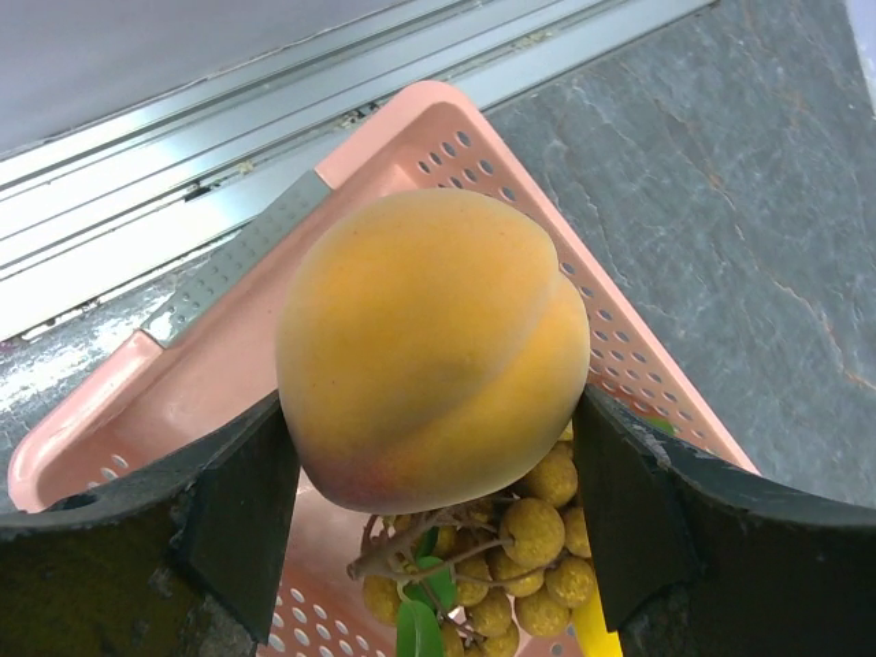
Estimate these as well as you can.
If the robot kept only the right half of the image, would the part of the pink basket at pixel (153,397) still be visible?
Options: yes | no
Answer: no
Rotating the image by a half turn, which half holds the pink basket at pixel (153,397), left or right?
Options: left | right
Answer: right
